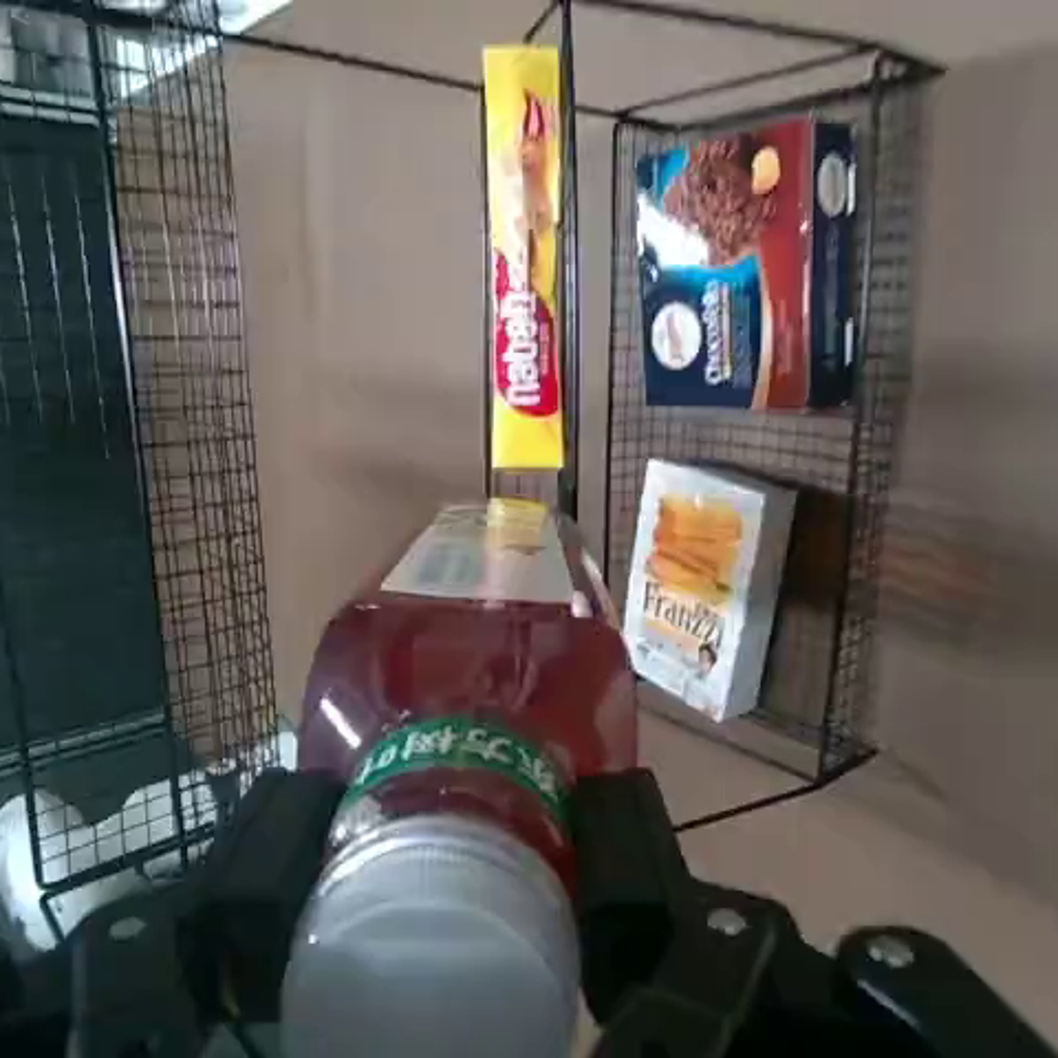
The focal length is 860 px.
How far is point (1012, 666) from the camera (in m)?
0.462
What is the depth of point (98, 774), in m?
1.758
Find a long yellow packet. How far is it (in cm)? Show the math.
Pixel: (525, 287)
Edge pixels: (521, 44), (526, 468)
Size in the image = sqrt((526 - 521)^2 + (468 - 44)^2) = 424 px
Physical size ≈ 19.4 cm
Depth = focal length * physical size / size in the image = 860 * 19.4 / 424 = 39.3 cm
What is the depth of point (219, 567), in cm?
140.3
